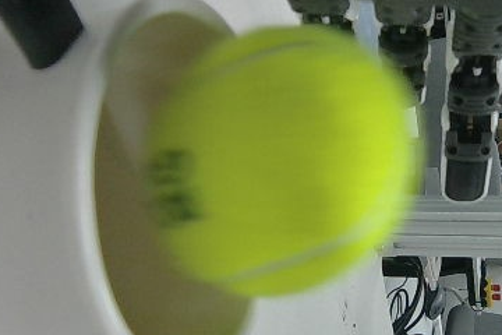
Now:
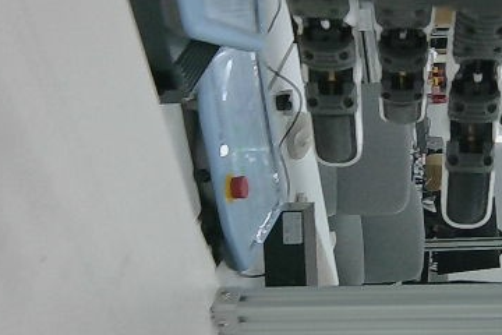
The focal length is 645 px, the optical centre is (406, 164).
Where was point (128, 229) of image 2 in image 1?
hidden
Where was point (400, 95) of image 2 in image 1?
moved
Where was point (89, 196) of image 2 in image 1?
hidden
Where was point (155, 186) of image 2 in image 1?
hidden
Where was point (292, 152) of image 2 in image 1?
hidden
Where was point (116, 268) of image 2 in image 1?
hidden
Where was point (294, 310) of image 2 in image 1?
[444, 214]
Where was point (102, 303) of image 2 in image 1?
hidden
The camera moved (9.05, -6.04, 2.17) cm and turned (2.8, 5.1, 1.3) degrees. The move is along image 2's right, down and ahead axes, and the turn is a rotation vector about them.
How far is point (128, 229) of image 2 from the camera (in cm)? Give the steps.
Match in image 1: hidden, so can't triangulate
Depth ≈ 48.6 cm
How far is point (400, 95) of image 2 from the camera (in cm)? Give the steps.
Match in image 1: it moved, so can't triangulate
Depth ≈ 21.6 cm
